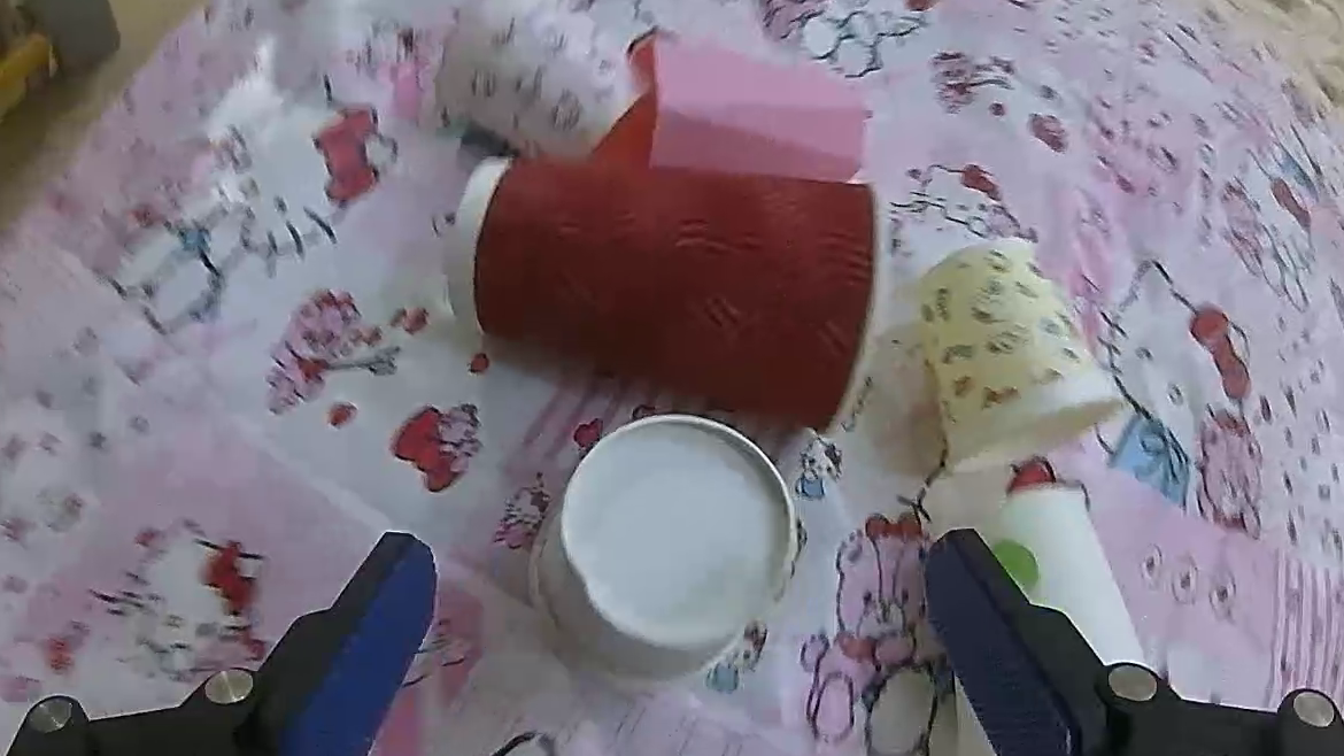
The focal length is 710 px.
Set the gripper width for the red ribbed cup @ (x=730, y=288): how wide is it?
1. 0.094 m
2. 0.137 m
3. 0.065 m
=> 3
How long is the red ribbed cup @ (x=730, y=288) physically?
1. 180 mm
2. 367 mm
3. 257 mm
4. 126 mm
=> 4
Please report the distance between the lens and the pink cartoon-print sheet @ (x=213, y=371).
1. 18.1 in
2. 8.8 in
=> 2
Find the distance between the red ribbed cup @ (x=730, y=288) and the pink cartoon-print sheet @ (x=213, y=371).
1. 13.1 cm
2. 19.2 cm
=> 2
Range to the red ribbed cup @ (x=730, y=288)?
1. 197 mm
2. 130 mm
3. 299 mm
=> 1
